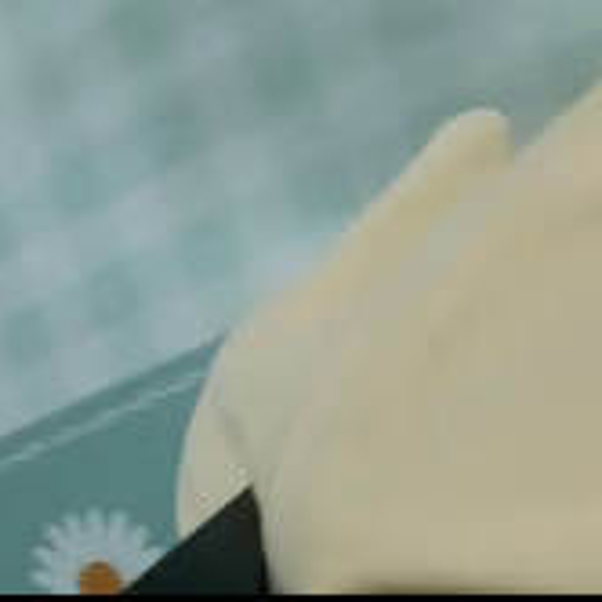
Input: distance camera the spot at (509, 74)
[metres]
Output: 0.355 m
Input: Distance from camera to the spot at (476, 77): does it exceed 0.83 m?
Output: No
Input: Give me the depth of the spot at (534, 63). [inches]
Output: 13.9 in
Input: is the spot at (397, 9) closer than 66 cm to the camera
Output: Yes
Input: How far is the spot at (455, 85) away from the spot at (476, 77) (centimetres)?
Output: 0.9 cm
